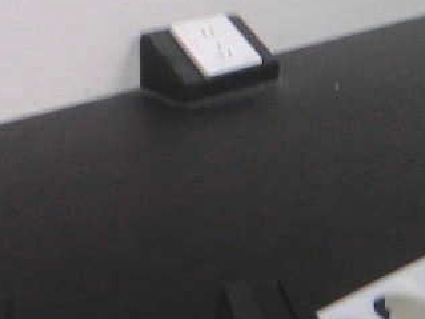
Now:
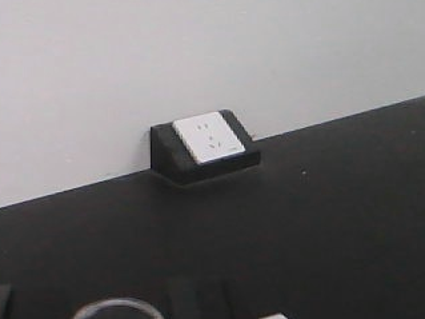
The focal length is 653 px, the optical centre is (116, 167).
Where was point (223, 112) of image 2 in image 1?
[231, 17]
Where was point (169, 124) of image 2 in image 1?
[166, 29]
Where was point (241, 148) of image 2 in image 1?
[257, 60]
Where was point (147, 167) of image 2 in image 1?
[136, 84]
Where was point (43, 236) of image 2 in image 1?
[10, 169]
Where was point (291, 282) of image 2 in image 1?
[368, 217]
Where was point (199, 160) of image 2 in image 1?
[207, 73]
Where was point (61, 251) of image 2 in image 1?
[38, 187]
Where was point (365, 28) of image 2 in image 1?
out of view
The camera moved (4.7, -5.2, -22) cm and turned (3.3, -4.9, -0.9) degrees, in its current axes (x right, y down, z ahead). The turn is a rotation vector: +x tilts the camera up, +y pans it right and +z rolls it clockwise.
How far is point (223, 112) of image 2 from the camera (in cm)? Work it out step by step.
In image 1: (231, 17)
Lens distortion: small
Without the rotation = (231, 17) rotated by (-3.3, 4.9, 0.9) degrees = (290, 56)
Parallax in x = 290 - 223 = 67 px
Pixels from centre = 290 - 116 = 174 px
Depth = (focal length * move right - pixels from centre * move ahead) / parallax = (653 * 4.7 - 174 * (-22)) / 67 = (3069.1 - (-3828)) / 67 = 6897.1 / 67 = 102.9 cm
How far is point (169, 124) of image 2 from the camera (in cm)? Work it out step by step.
In image 1: (166, 29)
Lens distortion: small
Without the rotation = (166, 29) rotated by (-3.3, 4.9, 0.9) degrees = (224, 68)
Parallax in y = 68 - 124 = -56 px
Pixels from centre = 68 - 167 = -99 px
Depth = (focal length * move down - pixels from centre * move ahead) / parallax = (653 * (-5.2) - (-99) * (-22)) / (-56) = (-3395.6 - 2178) / (-56) = -5573.6 / (-56) = 99.5 cm
